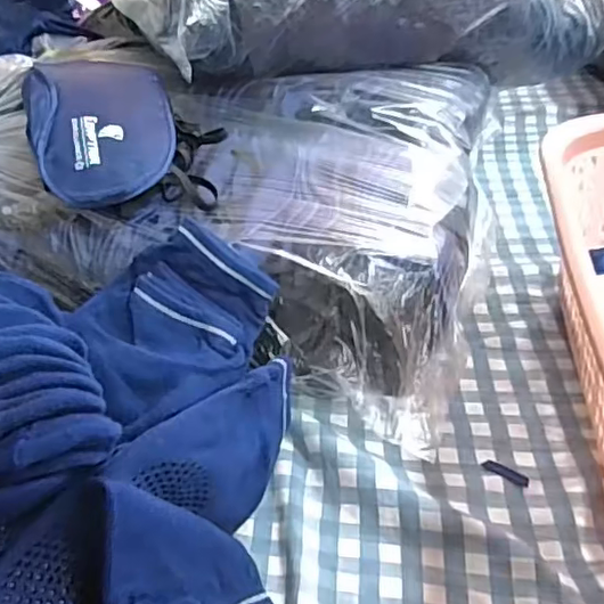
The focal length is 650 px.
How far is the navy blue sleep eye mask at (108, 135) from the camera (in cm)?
41.7
